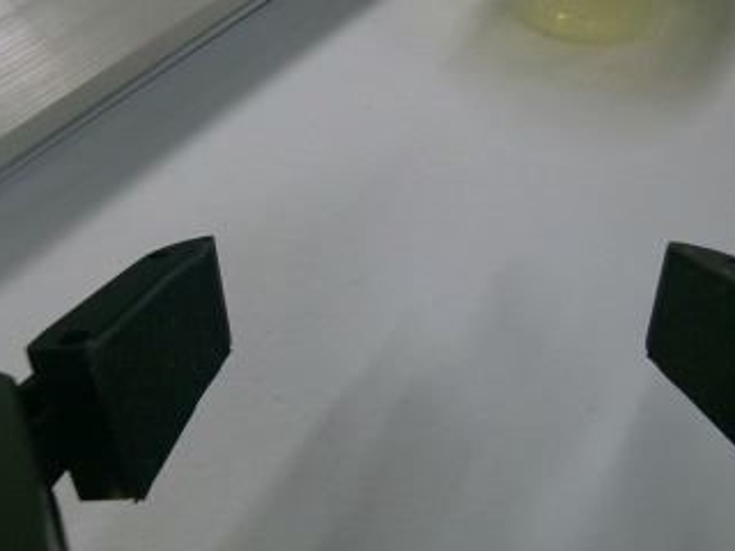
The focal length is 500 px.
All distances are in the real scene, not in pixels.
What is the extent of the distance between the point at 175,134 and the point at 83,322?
0.497 feet

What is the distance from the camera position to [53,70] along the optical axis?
0.21m

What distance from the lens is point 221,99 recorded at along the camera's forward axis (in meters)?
0.21

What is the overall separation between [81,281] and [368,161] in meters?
0.11

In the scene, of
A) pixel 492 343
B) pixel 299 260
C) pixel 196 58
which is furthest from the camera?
pixel 196 58

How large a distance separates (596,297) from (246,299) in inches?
4.36

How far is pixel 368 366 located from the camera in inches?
5.81

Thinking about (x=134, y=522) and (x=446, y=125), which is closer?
(x=134, y=522)

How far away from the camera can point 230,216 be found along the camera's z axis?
181 mm

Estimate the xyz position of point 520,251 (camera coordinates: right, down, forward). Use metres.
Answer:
(0.051, -0.008, 0.163)

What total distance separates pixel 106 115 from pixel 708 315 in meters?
0.23

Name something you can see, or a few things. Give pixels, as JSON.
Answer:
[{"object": "bowl", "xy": [589, 12]}]

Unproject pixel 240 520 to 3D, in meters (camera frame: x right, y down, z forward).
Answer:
(-0.032, 0.063, 0.129)

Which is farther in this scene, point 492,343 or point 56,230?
point 56,230

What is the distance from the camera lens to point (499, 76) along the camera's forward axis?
0.21m

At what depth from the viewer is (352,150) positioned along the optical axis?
19.3 centimetres

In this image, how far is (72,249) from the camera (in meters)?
0.18

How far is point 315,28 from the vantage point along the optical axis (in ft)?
0.77
